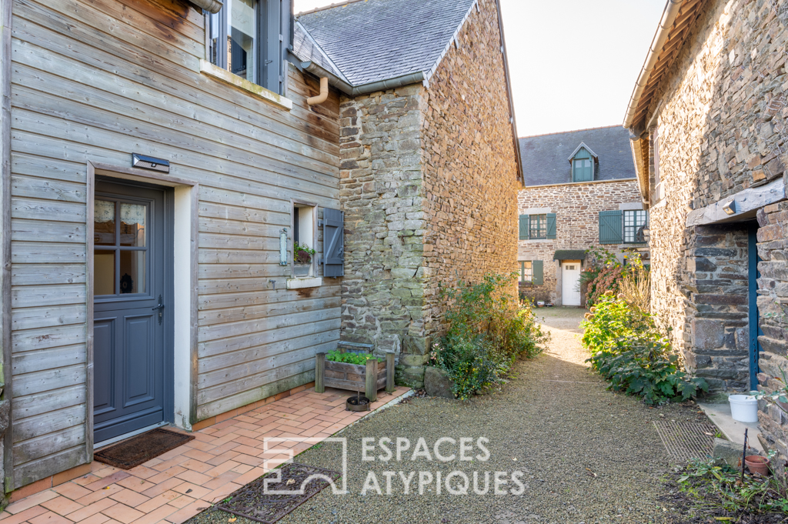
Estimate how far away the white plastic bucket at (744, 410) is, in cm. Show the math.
Endpoints: (730, 408), (757, 408)
True span ~ 27.0 cm
Apparent span = 757 - 730 = 27 px
Focal length ~ 440 px
Distance from the camera = focal length * true span / apparent span = 440 * 27.0 / 27 = 440.0 cm
